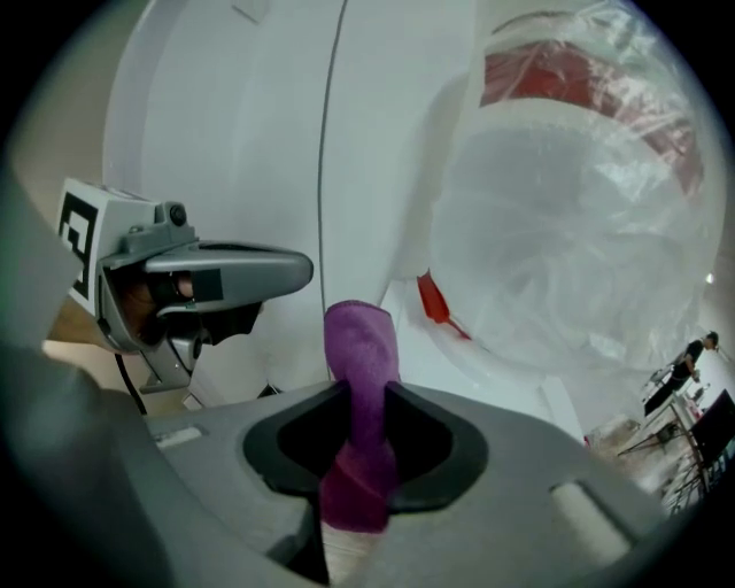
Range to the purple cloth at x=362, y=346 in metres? Around 0.106 m.
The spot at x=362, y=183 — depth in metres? Around 0.279 m.
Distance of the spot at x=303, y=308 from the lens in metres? Around 0.436 m.
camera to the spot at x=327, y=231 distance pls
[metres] Around 0.335 m.
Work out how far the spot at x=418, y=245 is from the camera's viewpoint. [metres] Around 0.298 m.
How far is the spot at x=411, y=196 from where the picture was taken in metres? Around 0.266 m.
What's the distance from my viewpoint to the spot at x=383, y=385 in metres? Around 0.096 m.
